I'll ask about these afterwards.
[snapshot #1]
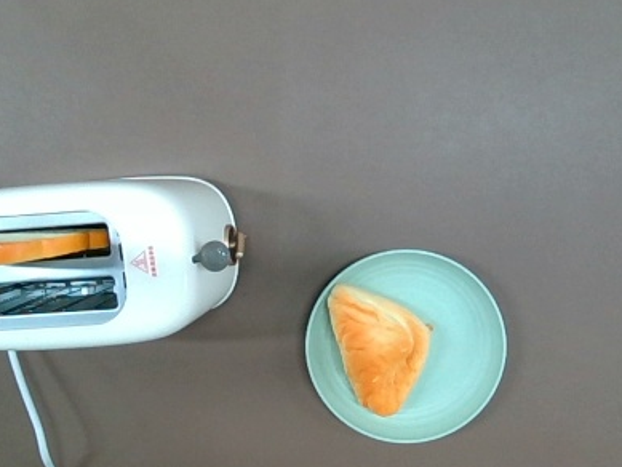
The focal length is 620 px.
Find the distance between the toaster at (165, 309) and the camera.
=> roughly 48.8cm
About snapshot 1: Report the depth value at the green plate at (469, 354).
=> roughly 61.4cm
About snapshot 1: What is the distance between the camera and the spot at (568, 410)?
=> roughly 61.2cm
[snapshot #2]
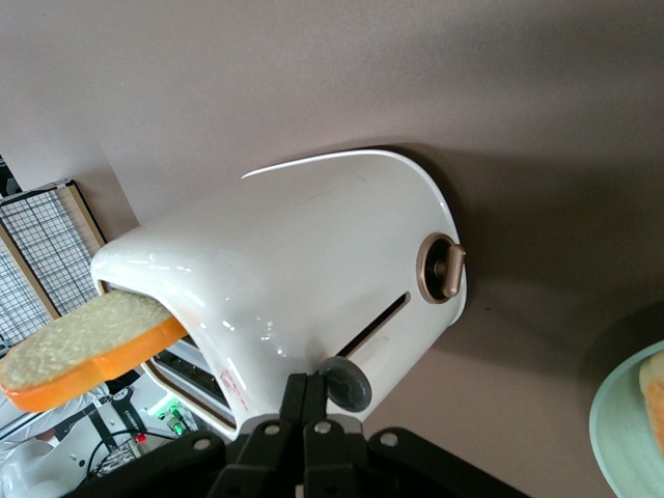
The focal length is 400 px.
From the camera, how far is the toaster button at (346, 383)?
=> roughly 15.4cm
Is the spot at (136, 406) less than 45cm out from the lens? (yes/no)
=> no
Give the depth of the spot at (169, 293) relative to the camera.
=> roughly 17.6cm
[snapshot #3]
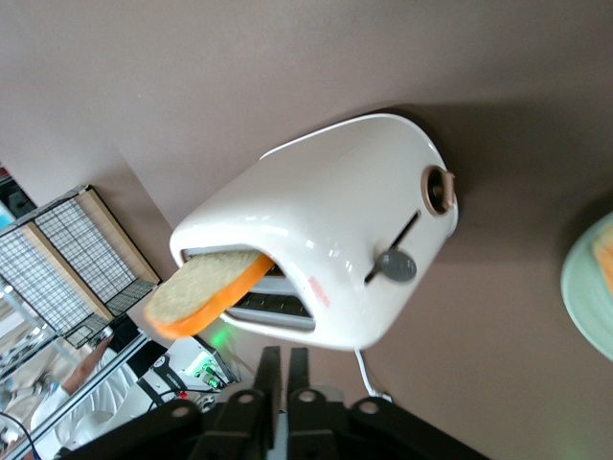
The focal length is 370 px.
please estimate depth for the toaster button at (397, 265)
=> roughly 21.8cm
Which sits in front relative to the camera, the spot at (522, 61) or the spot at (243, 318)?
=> the spot at (522, 61)
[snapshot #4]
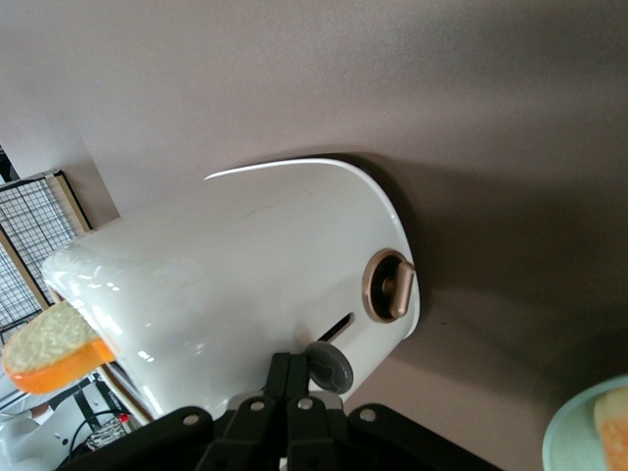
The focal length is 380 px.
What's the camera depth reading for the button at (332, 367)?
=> roughly 15.2cm
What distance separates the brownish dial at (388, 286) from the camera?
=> roughly 20.0cm
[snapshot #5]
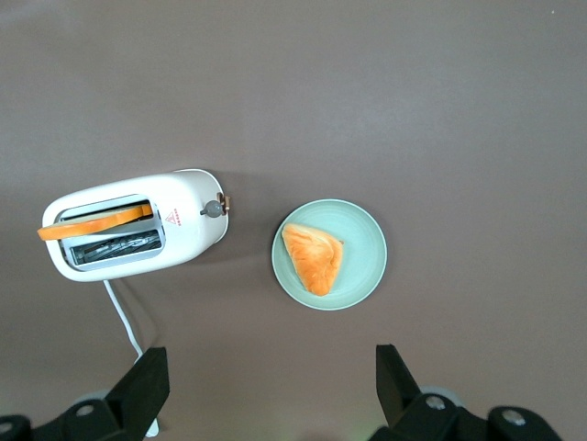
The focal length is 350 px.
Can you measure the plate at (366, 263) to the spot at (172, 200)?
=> roughly 34.7cm
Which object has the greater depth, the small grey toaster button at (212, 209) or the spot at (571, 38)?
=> the spot at (571, 38)
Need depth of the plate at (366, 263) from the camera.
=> roughly 63.3cm
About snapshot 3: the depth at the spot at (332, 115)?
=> roughly 35.4cm
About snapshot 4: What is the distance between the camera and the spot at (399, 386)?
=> roughly 31.1cm
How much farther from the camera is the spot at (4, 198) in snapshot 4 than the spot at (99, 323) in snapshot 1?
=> 32.7cm
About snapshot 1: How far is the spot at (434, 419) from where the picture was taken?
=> roughly 62.0cm
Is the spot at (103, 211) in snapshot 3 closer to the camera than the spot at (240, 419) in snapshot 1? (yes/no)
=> no
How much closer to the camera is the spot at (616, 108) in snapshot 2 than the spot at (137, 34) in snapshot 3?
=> 28.1cm
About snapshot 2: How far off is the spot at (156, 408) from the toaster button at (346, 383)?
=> roughly 103.8cm
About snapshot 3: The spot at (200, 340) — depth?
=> roughly 113.3cm
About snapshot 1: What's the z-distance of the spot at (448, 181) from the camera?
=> roughly 60.9cm
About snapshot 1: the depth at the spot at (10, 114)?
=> roughly 65.7cm
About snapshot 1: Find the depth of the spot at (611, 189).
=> roughly 59.0cm
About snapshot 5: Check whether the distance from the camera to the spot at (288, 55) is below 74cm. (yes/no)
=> yes
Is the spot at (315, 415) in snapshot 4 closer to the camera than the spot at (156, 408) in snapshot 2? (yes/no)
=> yes
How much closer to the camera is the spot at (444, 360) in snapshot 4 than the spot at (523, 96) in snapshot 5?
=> 32.4cm
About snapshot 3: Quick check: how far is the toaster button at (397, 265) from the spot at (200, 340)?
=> roughly 104.4cm
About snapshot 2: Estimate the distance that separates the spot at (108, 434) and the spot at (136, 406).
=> roughly 8.2cm
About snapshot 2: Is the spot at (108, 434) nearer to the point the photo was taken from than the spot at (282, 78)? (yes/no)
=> no
